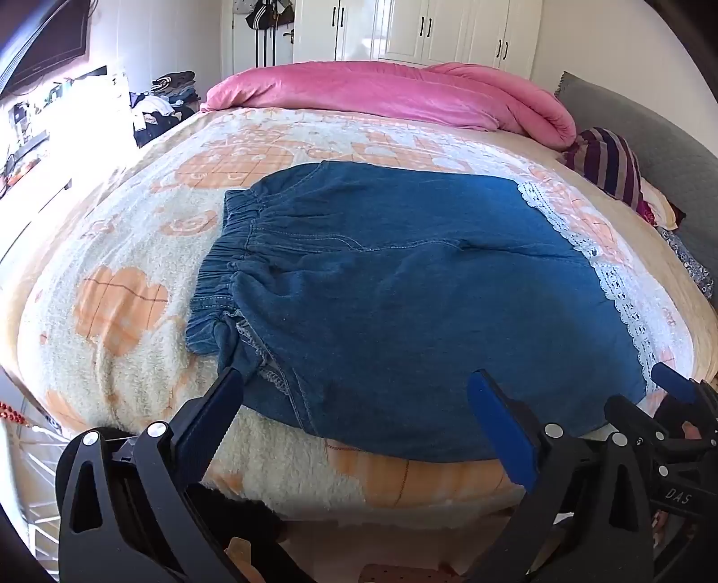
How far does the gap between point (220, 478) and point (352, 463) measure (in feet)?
0.285

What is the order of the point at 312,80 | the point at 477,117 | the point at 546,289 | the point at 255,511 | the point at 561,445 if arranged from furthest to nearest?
1. the point at 477,117
2. the point at 312,80
3. the point at 546,289
4. the point at 255,511
5. the point at 561,445

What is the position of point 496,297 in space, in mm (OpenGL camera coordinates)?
(123, -2, -221)

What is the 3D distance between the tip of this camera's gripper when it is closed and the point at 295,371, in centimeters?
3.5

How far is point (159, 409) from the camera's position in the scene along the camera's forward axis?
140 millimetres

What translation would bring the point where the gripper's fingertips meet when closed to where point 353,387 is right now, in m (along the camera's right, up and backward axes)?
(-0.002, -0.018, -0.020)

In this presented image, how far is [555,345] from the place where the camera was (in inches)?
7.53

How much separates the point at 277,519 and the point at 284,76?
3.367ft

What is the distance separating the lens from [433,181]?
0.362 metres

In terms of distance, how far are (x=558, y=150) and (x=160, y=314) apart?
62.27 inches

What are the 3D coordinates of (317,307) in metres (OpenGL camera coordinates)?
(-0.025, -0.008, -0.179)

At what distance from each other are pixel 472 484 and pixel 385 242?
0.707 ft

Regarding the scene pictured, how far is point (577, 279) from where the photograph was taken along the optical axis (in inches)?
10.05

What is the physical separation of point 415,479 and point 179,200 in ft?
1.333

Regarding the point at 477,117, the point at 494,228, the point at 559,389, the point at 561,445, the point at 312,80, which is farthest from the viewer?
the point at 477,117

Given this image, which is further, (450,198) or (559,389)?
(450,198)

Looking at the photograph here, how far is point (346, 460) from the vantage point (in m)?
0.149

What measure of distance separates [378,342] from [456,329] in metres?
0.062

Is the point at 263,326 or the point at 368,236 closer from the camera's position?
the point at 263,326

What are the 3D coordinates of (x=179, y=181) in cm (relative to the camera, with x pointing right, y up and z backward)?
(-27.5, 17.7, -33.6)

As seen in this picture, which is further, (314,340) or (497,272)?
(497,272)

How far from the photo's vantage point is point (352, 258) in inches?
8.88

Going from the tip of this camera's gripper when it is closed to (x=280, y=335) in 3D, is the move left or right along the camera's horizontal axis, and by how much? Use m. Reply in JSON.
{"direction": "left", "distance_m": 0.043}

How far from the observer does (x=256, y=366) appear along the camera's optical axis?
15.2cm

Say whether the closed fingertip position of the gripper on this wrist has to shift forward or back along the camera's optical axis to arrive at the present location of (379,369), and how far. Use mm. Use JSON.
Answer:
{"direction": "forward", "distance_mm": 37}

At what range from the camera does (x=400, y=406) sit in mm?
153

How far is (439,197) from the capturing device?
333 millimetres
